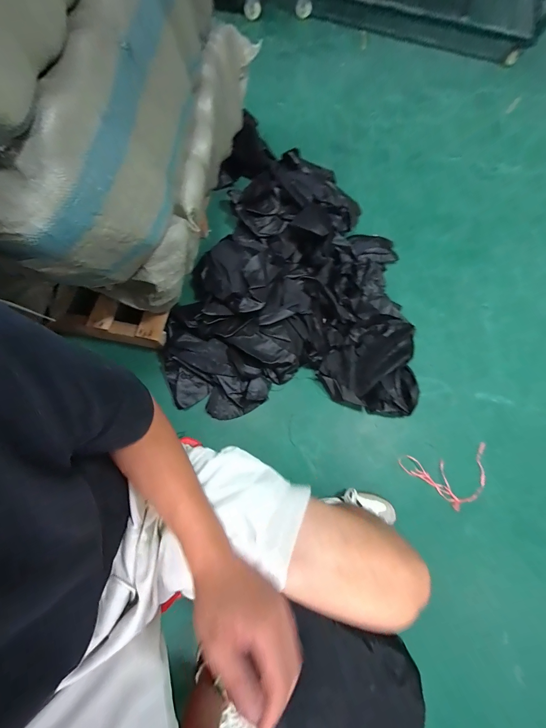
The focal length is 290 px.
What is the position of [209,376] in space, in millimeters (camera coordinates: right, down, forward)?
(-203, 41, 927)

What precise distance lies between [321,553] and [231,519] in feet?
0.41

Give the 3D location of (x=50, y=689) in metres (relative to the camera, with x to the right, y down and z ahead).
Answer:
(-0.219, 0.321, 0.289)

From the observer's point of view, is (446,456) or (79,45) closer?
(79,45)

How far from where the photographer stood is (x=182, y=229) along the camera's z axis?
72.3 centimetres

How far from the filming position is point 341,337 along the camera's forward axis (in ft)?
3.17

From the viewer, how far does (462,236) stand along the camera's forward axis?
3.912 ft

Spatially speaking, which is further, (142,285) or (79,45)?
(142,285)

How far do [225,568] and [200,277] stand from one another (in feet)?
3.03

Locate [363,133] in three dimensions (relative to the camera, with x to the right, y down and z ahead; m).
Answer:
(0.406, -1.042, 1.319)

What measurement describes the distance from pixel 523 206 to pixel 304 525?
5.112ft

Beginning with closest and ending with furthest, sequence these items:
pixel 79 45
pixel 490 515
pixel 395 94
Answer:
pixel 79 45 → pixel 490 515 → pixel 395 94

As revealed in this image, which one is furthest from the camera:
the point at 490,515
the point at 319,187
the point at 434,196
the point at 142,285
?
the point at 434,196

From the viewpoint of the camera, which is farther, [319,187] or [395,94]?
[395,94]

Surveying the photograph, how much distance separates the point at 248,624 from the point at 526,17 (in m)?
2.45

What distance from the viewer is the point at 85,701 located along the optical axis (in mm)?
361

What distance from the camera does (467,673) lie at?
866 millimetres

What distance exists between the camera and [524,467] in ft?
2.94

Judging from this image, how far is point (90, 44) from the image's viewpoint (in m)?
0.48

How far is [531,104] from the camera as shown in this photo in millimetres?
1358

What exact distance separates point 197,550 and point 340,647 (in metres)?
0.53

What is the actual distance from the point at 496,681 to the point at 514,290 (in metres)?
1.25

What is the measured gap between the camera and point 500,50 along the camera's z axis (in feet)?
4.65
